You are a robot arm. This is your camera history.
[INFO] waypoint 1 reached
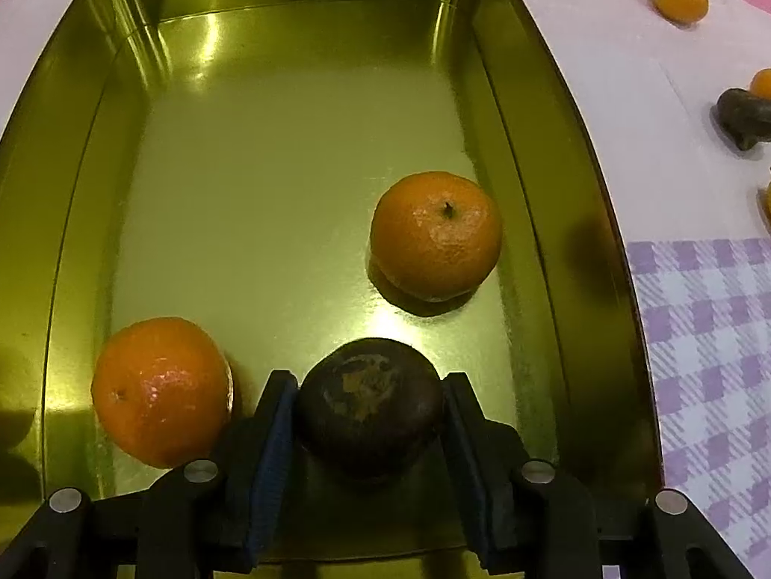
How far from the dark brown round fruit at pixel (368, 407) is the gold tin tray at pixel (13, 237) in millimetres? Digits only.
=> 122
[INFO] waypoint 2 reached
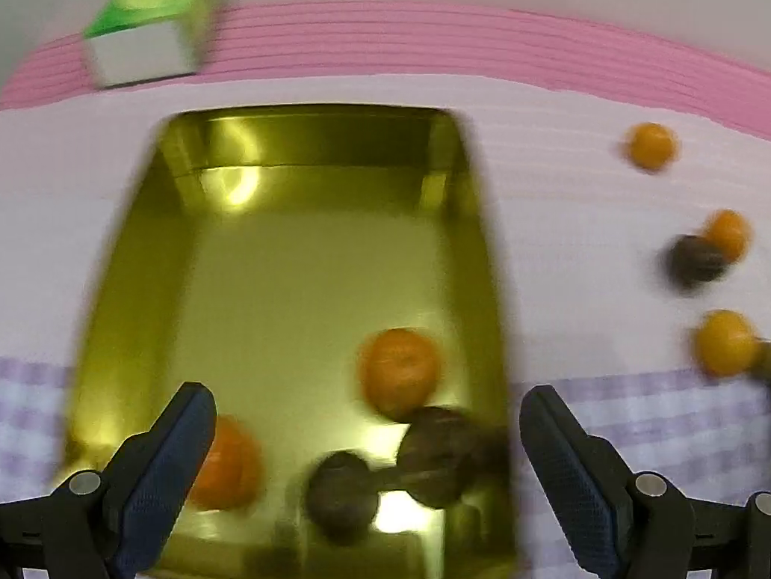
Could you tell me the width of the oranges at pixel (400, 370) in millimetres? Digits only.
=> 36
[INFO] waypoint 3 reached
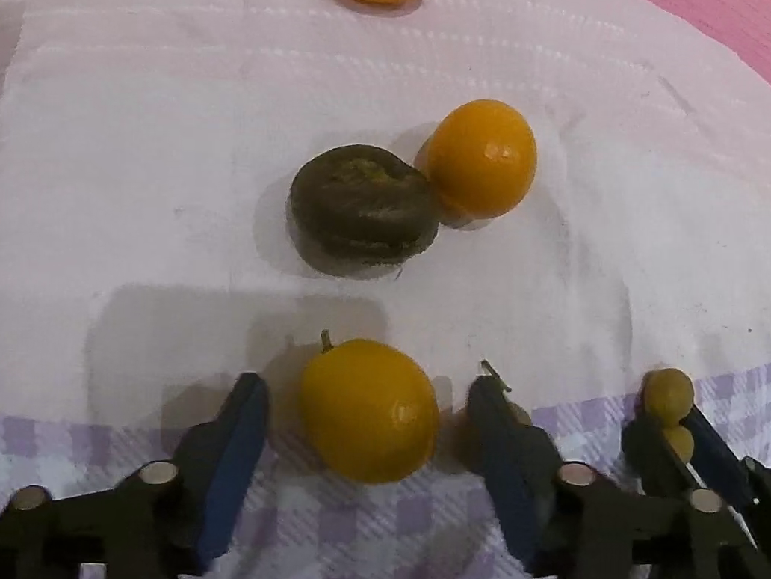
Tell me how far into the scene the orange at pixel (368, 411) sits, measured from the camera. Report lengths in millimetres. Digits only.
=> 109
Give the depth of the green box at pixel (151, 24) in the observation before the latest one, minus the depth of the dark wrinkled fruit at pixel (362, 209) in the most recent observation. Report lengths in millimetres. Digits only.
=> 187
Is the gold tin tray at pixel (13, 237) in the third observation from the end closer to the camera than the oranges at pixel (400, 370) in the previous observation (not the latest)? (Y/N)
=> Y
